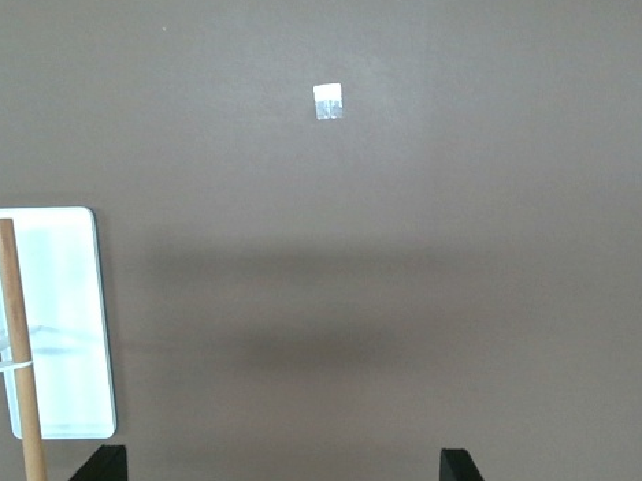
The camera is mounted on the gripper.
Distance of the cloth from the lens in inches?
Can't see any cloth
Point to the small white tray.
(55, 321)
